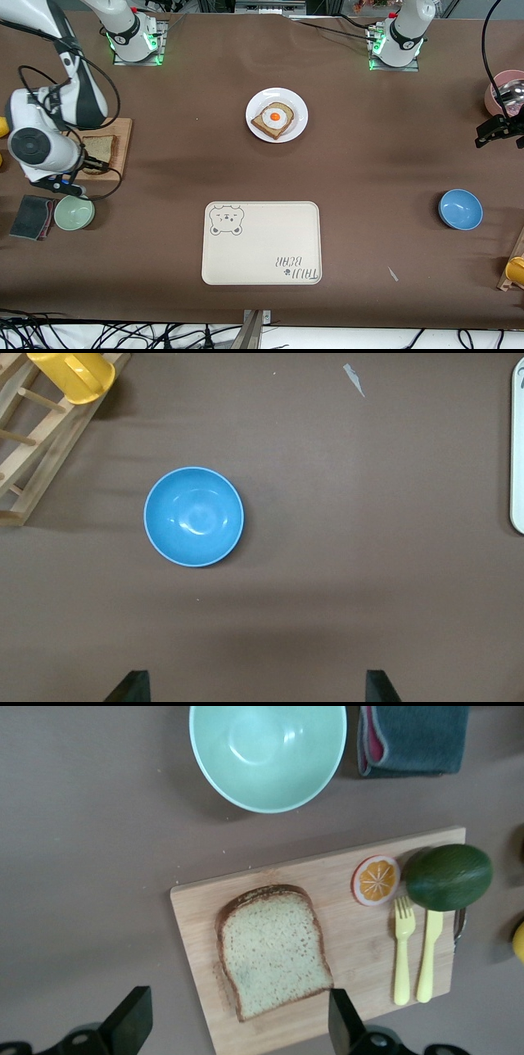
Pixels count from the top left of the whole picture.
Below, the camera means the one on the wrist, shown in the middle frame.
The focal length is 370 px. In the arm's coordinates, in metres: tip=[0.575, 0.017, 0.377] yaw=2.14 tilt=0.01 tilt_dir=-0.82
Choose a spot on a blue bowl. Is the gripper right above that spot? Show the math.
Blue bowl: at (194, 518)
Going straight down, the gripper lands at: (279, 559)
Error right in the image: about -0.121 m
Error up in the image: about 0.065 m
Image right, in the arm's axes = (cos(yaw), sin(yaw)) = (cos(2.14), sin(2.14)) = (-0.539, 0.842)
Image up, in the arm's axes = (-sin(yaw), cos(yaw)) = (-0.842, -0.539)
Move = error right * image right + error up * image up = -0.121 * (-0.539, 0.842) + 0.065 * (-0.842, -0.539) = (0.010, -0.137) m
Target = tip + move = (0.575, 0.017) + (0.010, -0.137) = (0.585, -0.120) m
Length of the move = sqrt(0.010^2 + (-0.137)^2) = 0.137 m
Lined up (within 0.02 m)? 0.137 >= 0.02, so no
